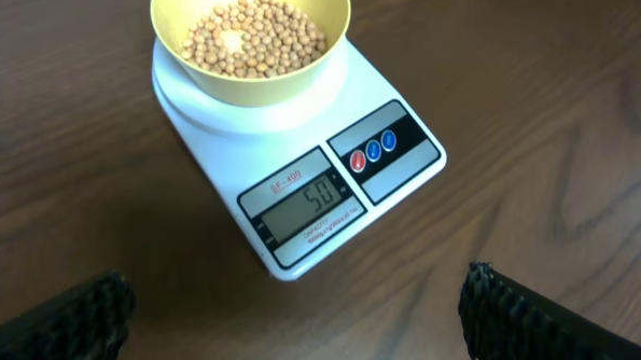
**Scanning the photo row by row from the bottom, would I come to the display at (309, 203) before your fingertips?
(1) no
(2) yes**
1

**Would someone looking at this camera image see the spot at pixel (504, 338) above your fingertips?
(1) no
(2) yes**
1

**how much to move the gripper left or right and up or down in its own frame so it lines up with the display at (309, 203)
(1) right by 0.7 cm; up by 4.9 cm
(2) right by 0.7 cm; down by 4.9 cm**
2

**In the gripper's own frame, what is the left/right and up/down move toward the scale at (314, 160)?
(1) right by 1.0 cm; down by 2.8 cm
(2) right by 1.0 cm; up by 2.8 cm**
1

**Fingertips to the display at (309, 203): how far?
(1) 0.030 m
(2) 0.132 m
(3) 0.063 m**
2

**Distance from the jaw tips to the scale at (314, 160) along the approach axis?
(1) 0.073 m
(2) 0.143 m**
2

